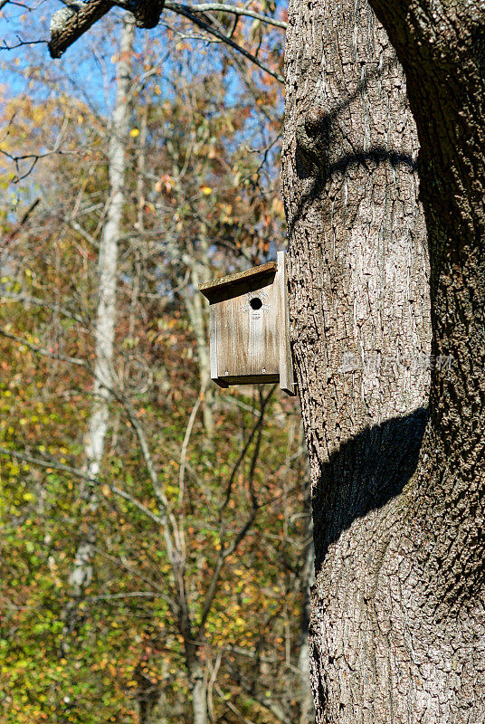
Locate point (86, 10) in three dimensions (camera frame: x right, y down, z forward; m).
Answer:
(-0.68, -1.54, 6.61)

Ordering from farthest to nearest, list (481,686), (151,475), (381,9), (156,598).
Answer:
(156,598)
(151,475)
(481,686)
(381,9)

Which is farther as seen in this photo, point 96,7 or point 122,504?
point 122,504

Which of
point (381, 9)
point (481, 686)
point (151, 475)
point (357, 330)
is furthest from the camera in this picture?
point (151, 475)

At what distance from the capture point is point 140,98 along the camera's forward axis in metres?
16.8

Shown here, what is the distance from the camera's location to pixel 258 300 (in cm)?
552

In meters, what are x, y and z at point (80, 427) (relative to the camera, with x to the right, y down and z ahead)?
(-1.86, 0.75, 17.28)

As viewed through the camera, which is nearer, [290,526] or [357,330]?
[357,330]

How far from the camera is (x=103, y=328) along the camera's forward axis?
51.3 feet

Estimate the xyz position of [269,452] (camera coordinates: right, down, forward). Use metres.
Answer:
(0.27, 0.90, 15.07)

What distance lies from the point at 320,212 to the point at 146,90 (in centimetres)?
1244

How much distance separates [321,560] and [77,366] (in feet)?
42.6

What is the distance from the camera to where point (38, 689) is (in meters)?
12.5

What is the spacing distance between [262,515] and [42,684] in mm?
2843

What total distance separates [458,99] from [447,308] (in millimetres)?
471

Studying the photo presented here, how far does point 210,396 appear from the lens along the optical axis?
16422 mm

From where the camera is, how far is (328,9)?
174 inches

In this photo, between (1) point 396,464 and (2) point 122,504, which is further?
(2) point 122,504

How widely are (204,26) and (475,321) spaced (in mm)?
5036

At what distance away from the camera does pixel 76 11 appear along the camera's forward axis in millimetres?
6633

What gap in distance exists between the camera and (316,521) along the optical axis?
4211mm

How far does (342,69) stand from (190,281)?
13901 mm

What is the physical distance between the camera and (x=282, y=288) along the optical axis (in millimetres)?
5328
